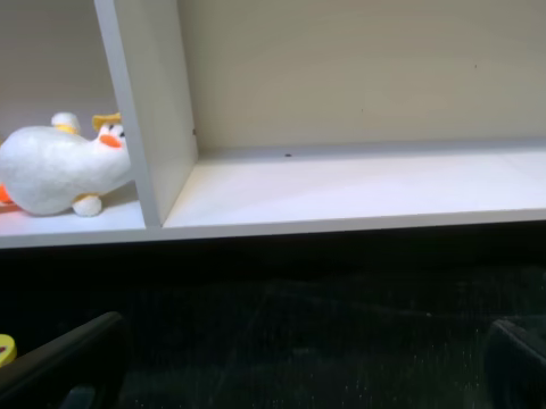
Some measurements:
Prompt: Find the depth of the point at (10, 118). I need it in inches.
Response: 18

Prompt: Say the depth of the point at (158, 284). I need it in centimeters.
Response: 40

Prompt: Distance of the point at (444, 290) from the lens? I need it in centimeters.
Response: 35

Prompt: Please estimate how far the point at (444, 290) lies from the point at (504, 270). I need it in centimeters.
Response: 8

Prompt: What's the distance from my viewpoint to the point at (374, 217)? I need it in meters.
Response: 0.31

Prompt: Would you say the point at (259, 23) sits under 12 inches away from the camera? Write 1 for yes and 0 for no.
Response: 0

